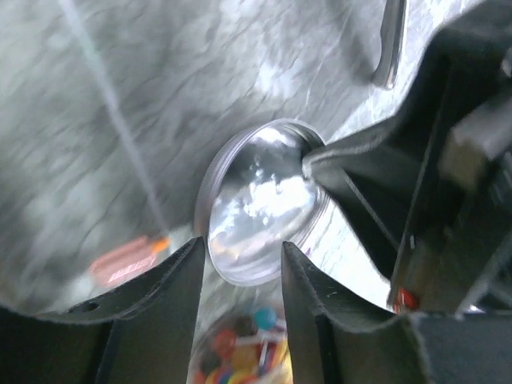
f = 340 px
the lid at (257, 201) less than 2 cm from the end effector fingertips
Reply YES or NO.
NO
